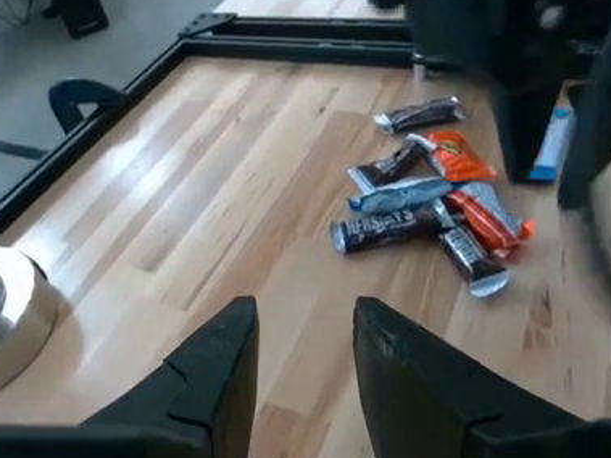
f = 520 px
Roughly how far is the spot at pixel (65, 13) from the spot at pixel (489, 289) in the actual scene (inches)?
Roughly 138.4 inches
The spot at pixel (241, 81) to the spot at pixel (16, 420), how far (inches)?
Roughly 16.9 inches
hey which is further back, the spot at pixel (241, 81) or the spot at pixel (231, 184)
The spot at pixel (241, 81)
